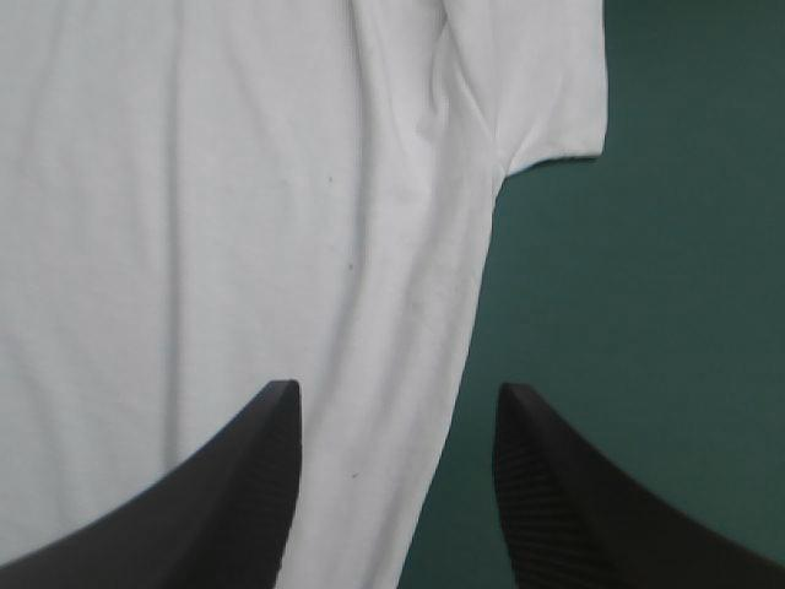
* **sideways and up-down gripper shift to the sleeve seen at (530, 54) (m; count right and down as positive):** 0.085, -0.062
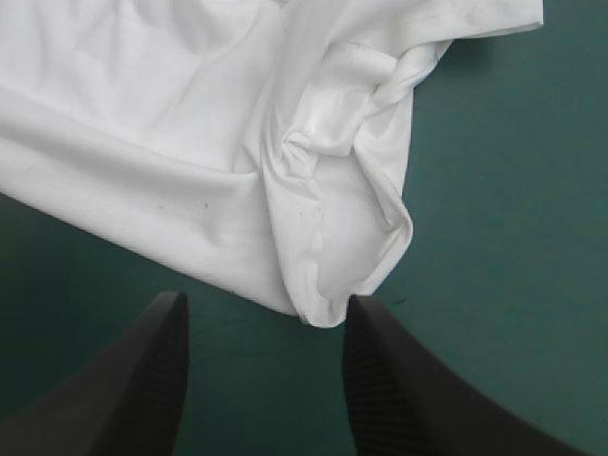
* **sideways and up-down gripper shift to the cloth seen at (204, 111) (m; positive means right and down):** -0.033, -0.010
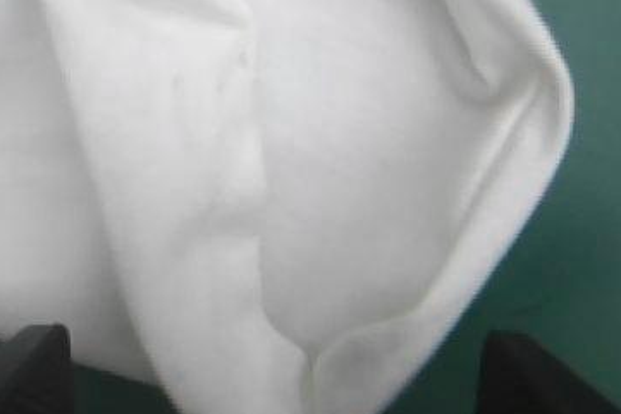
* **sideways and up-down gripper shift to the cloth seen at (188, 78) (m; positive means right and down):** -0.013, -0.040
